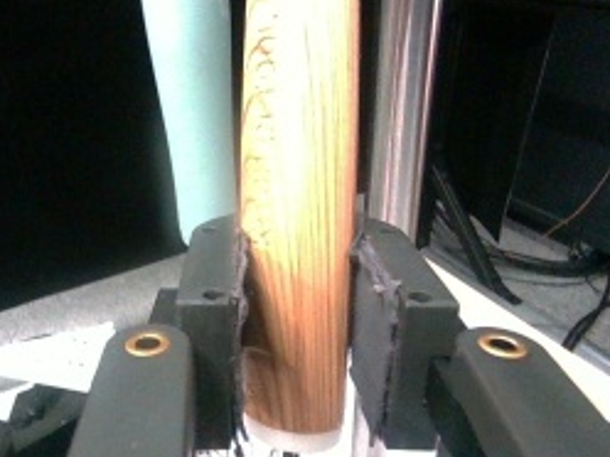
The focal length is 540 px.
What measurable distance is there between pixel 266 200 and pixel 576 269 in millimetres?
1728

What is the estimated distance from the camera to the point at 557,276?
163.9cm

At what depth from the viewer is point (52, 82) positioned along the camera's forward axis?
1.071 metres

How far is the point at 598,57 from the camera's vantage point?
1.366 metres

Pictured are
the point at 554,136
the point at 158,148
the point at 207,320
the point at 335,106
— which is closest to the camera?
the point at 207,320

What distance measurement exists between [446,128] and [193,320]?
5.370 ft

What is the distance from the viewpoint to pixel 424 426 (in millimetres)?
82

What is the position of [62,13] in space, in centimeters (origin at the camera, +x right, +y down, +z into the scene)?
(-47.8, -42.6, 101.0)

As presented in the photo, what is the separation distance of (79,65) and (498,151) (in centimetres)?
109.8

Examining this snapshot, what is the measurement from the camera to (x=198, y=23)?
0.493ft

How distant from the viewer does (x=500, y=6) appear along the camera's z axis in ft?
4.032

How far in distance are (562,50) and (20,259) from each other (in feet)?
4.746

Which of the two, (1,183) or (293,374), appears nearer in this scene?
(293,374)

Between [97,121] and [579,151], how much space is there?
4.038 ft

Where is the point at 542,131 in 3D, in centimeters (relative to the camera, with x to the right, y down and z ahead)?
(64.5, -26.7, 156.1)

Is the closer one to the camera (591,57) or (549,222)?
(591,57)

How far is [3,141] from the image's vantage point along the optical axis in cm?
107.4

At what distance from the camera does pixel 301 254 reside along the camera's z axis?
100mm

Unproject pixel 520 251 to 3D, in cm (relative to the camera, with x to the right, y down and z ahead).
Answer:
(64.6, 7.2, 171.2)

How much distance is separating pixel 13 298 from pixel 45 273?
105 mm

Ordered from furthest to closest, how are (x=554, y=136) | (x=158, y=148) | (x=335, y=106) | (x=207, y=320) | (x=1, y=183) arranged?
1. (x=554, y=136)
2. (x=158, y=148)
3. (x=1, y=183)
4. (x=335, y=106)
5. (x=207, y=320)

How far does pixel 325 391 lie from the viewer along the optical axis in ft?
0.339

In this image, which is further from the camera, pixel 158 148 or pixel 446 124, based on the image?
pixel 446 124
